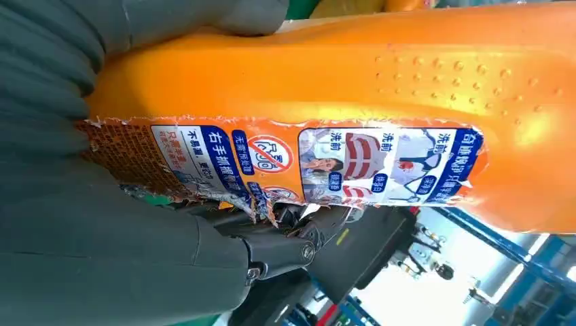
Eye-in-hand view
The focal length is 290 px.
The distance from the camera to the spot at (265, 305) is 0.86m.
The segment joining the spot at (407, 267) and the spot at (265, 305) has a length of 4.00m.
In camera coordinates, the spot at (407, 267) has a depth of 4.27m.
